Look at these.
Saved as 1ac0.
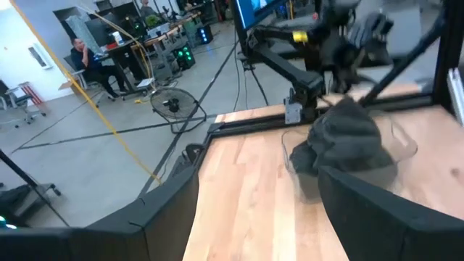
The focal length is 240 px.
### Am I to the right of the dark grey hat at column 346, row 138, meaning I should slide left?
No.

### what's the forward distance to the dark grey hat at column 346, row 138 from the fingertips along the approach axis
13 inches.

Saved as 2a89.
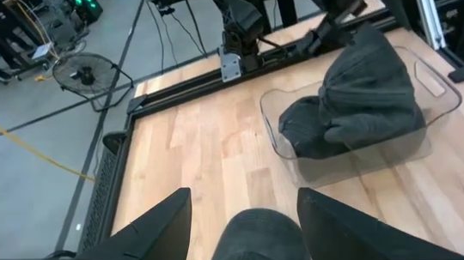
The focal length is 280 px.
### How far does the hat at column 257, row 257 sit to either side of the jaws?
2 inches to the right.

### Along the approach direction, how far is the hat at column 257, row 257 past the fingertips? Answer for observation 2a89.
9 inches.

